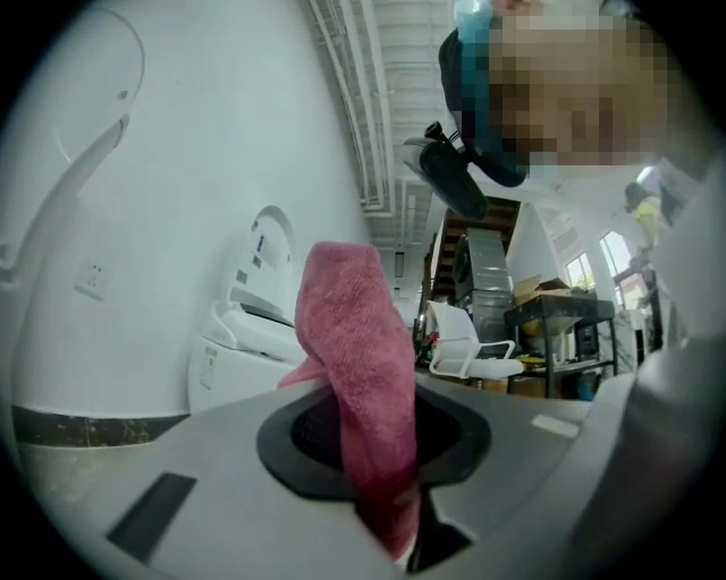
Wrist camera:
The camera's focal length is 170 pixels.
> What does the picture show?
A fisheye view of a pink cloth held up by a gripper in a white-walled room, with white appliances, a white chair and a dark table behind it.
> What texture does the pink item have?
Soft and fuzzy, like terry towelling
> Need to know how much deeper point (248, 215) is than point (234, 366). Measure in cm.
About 33.4 cm.
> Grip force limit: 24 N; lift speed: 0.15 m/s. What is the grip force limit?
The grip force limit is 24 N.
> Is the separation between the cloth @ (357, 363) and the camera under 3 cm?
No.
